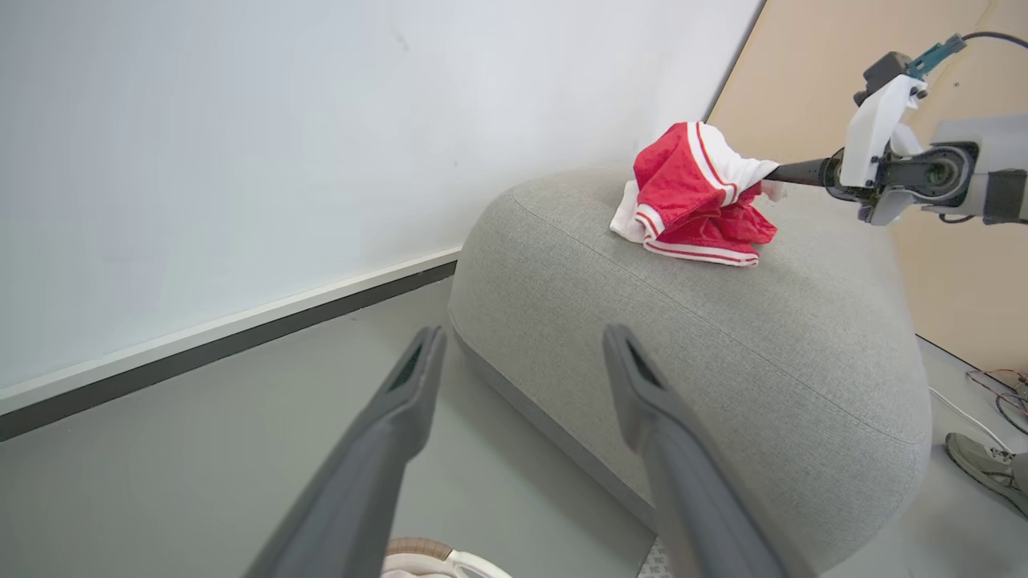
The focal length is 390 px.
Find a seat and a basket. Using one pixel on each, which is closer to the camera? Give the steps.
Seat: at (724, 345), depth ≈ 37.5 cm
Basket: at (417, 550), depth ≈ 31.5 cm
Depths: 31.5 < 37.5
Closer: basket
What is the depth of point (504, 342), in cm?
52.0
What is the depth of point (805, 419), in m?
0.341
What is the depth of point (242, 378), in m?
0.548
